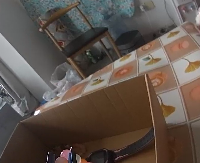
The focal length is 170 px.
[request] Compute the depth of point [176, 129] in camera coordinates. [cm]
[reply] I'd say 26.4cm.
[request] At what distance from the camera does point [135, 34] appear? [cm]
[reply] Estimated at 146.1cm.
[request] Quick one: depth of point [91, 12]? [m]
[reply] Looks like 1.747m.
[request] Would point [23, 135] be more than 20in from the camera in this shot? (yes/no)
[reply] no
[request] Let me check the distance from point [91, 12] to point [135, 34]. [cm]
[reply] Around 58.8cm, point to point.
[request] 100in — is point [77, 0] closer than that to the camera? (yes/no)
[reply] yes
